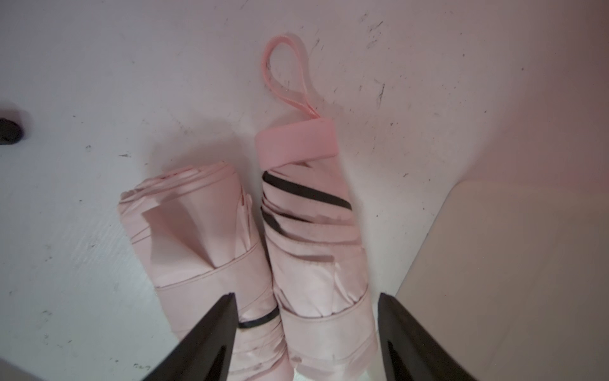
The alignment correction needed for the pink umbrella at (311, 230) in the gripper frame is 4 millimeters right and 9 millimeters up.
The camera sees the pink umbrella at (311, 230) at a depth of 127 millimeters.
